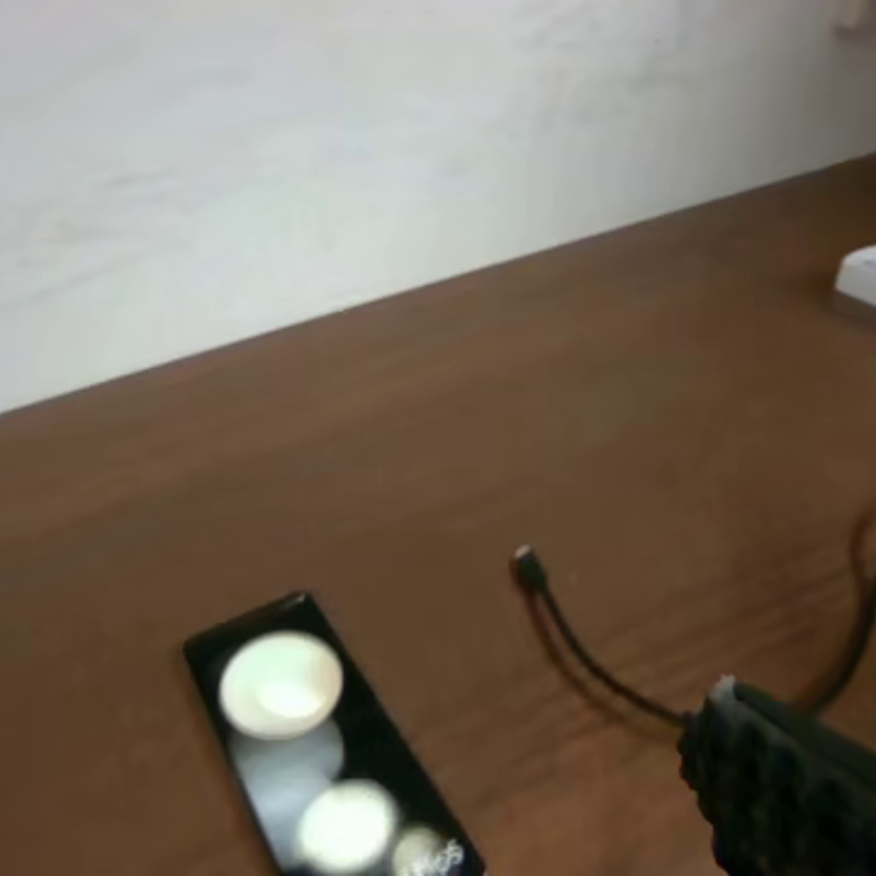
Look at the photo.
EE-frame vertical error the phone at pixel <351, 813> = 19.7 cm down
forward reach from fingertips to the phone at pixel <351, 813> = 14.3 cm
sideways alignment to the phone at pixel <351, 813> = 0.3 cm to the right
